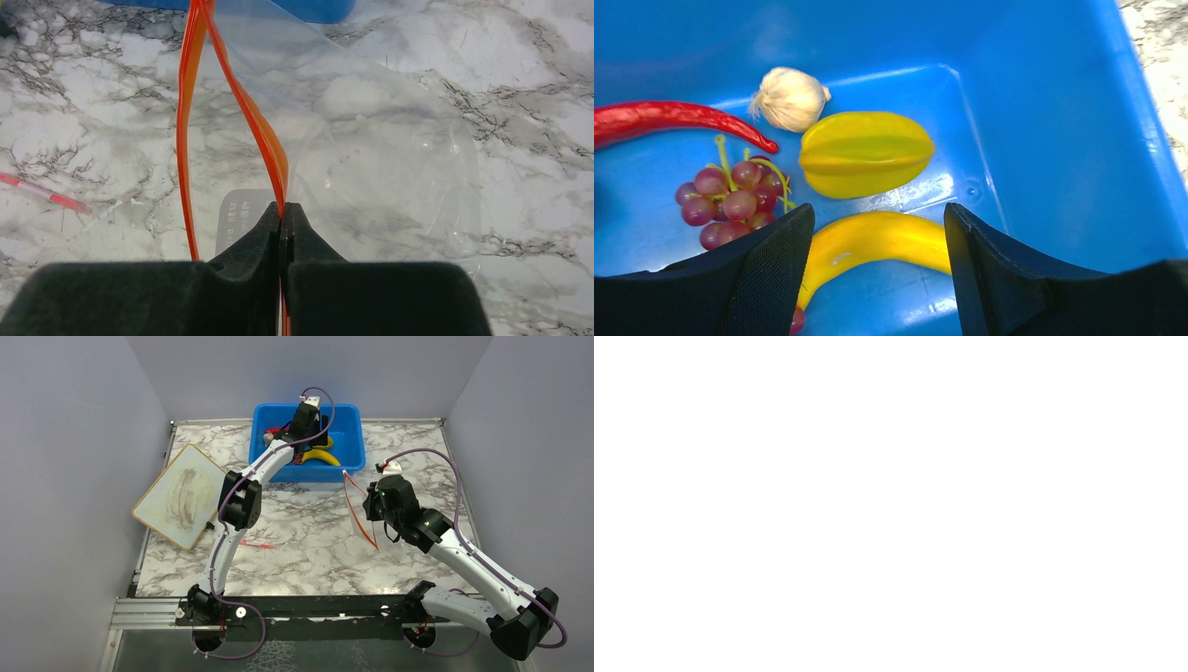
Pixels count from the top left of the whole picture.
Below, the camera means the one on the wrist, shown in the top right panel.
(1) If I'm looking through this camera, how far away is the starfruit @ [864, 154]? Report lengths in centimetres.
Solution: about 19.9 cm
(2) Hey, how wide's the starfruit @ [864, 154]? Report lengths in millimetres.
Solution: about 59 mm
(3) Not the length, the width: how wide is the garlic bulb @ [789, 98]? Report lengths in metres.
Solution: about 0.046 m
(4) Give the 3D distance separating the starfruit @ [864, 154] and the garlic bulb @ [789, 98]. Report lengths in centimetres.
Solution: about 6.2 cm
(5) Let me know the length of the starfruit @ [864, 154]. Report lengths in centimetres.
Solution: about 9.8 cm
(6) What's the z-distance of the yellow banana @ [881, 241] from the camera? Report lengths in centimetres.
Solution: about 20.8 cm
